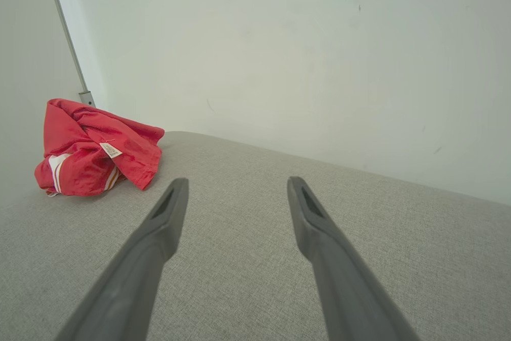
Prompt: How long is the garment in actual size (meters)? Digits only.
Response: 0.185

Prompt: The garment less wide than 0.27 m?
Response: yes

